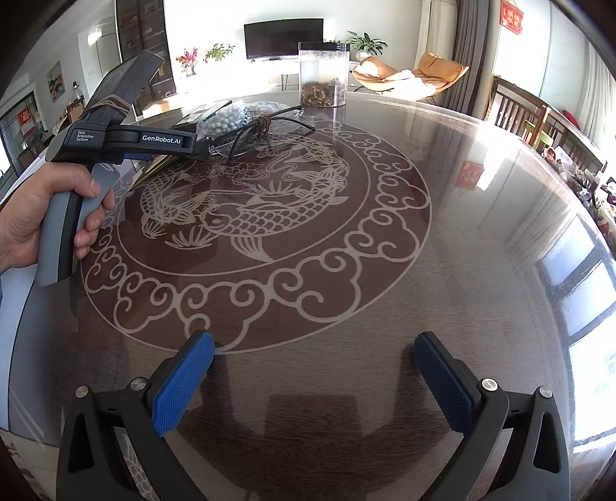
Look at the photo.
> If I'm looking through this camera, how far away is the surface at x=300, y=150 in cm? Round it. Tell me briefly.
Roughly 23 cm.
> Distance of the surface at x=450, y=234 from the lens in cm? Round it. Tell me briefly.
Depth: 16 cm.
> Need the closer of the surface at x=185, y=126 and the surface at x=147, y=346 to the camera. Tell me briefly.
The surface at x=147, y=346, by the look of it.
